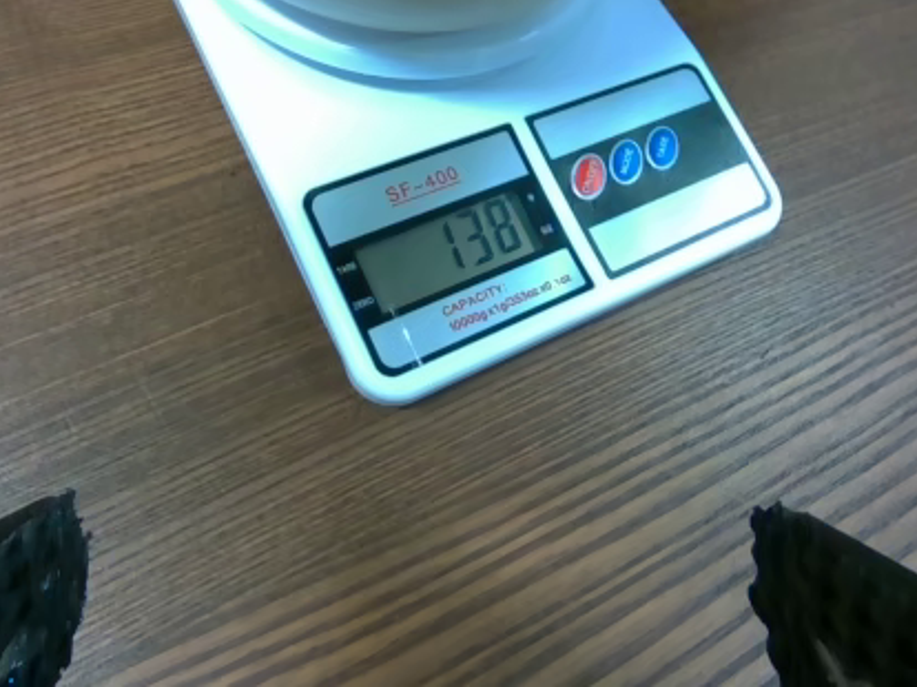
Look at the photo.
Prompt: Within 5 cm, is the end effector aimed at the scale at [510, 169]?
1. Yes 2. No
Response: 1

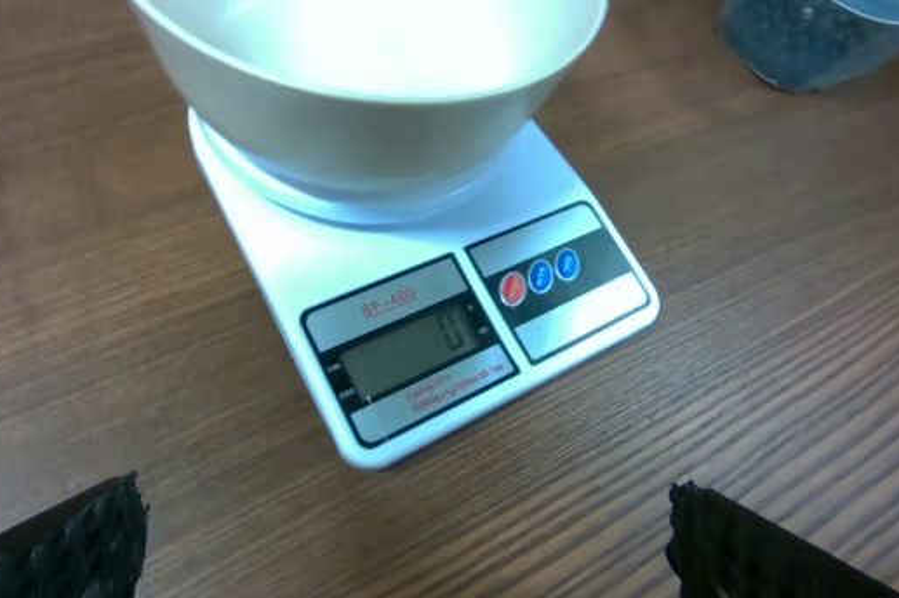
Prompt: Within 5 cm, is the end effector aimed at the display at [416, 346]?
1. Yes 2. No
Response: 1

